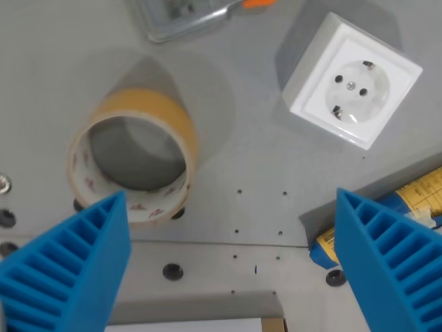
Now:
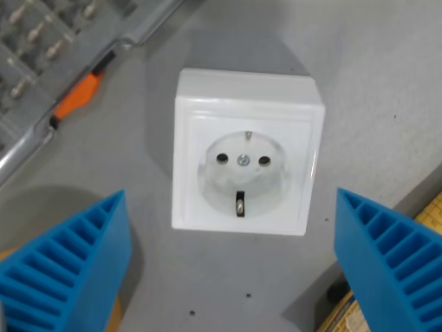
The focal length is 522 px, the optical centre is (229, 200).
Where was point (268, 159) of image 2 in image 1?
[365, 92]
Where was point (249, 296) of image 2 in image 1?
[285, 193]
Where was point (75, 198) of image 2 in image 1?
[208, 71]
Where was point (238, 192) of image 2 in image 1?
[336, 106]
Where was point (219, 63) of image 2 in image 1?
[353, 19]
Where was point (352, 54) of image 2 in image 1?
[434, 50]
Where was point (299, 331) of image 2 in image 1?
[304, 234]
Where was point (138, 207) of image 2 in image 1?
[246, 96]
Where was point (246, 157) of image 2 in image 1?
[353, 84]
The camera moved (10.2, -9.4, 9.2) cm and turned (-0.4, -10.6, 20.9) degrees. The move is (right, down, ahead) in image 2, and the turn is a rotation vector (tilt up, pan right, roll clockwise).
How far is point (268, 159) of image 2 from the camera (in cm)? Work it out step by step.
Match in image 1: (365, 92)
Lens distortion: small
Corrected for the turn = (365, 92) rotated by (0.4, 10.6, -20.9) degrees = (420, 19)
Shift in x = 420 - 268 = 152 px
Pixels from centre = 420 - 229 = 191 px
Depth = (focal length * move right - pixels from centre * move ahead) / shift = (522 * 10.2 - 191 * 9.2) / 152 = (5324.4 - 1757.2) / 152 = 3567.2 / 152 = 23.5 cm
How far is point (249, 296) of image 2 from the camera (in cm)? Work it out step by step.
Match in image 1: (285, 193)
Lens distortion: small
Corrected for the turn = (285, 193) rotated by (0.4, 10.6, -20.9) degrees = (376, 151)
Shift in y = 151 - 296 = -145 px
Pixels from centre = 151 - 200 = -49 px
Depth = (focal length * move down - pixels from centre * move ahead) / shift = (522 * (-9.4) - (-49) * 9.2) / (-145) = (-4906.8 - (-450.8)) / (-145) = -4456 / (-145) = 30.7 cm
